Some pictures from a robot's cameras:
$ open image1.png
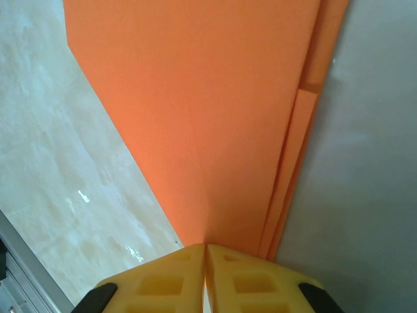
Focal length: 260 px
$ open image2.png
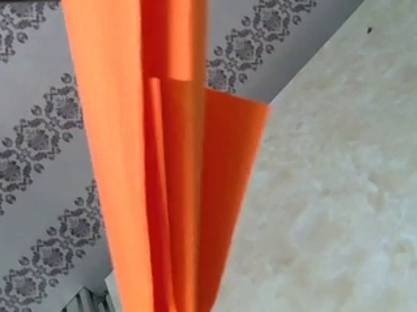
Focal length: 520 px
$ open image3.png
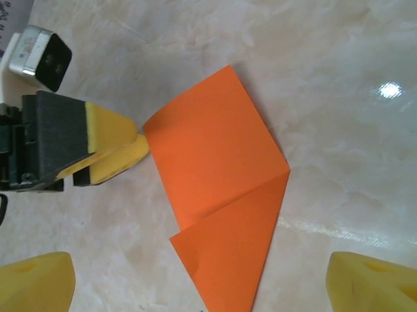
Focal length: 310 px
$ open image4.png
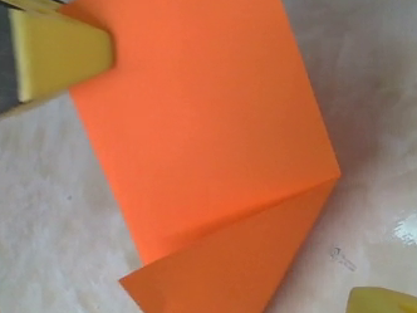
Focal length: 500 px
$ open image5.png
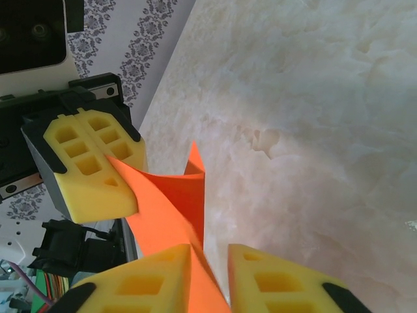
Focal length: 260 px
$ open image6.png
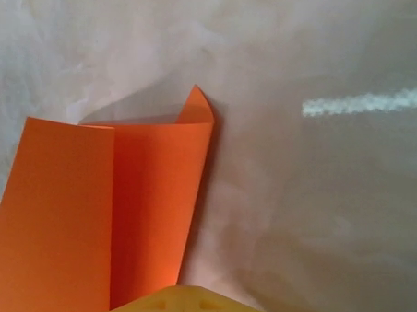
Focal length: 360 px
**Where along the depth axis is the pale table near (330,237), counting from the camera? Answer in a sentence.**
The camera sees the pale table near (330,237) at a depth of 7.5 centimeters.

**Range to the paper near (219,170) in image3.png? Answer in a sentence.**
The paper near (219,170) in image3.png has a depth from the camera of 23.2 centimeters.

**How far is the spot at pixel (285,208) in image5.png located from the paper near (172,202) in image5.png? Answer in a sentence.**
The distance of the spot at pixel (285,208) in image5.png from the paper near (172,202) in image5.png is about 13.3 centimeters.

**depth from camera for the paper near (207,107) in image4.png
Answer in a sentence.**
The paper near (207,107) in image4.png sits 17.8 centimeters from the camera.

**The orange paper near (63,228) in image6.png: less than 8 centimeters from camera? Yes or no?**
No

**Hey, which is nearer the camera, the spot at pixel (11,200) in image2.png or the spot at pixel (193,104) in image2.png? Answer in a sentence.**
Measured from the camera, the closer of the spot at pixel (11,200) in image2.png and the spot at pixel (193,104) in image2.png is the spot at pixel (193,104) in image2.png.

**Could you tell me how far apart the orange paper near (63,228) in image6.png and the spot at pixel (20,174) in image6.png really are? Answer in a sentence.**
The distance separating the orange paper near (63,228) in image6.png and the spot at pixel (20,174) in image6.png is roughly 2.0 centimeters.

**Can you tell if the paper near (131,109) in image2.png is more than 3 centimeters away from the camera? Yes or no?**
Yes

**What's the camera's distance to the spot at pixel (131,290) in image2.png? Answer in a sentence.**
The depth of the spot at pixel (131,290) in image2.png is 7.6 centimeters.

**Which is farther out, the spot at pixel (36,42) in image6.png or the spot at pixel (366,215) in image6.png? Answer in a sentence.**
Comparing how far the spot at pixel (36,42) in image6.png and the spot at pixel (366,215) in image6.png are from the camera, the farther is the spot at pixel (36,42) in image6.png.

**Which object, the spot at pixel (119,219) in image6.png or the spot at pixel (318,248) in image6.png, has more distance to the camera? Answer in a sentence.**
Of the spot at pixel (119,219) in image6.png and the spot at pixel (318,248) in image6.png, the one farther from the camera is the spot at pixel (119,219) in image6.png.

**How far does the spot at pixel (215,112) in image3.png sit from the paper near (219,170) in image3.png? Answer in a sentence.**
Measured point to point, the paper near (219,170) in image3.png and the spot at pixel (215,112) in image3.png are 4.6 centimeters apart.

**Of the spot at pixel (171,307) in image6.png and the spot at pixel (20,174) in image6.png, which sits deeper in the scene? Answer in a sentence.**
Of the spot at pixel (171,307) in image6.png and the spot at pixel (20,174) in image6.png, the camera is farther from the spot at pixel (20,174) in image6.png.

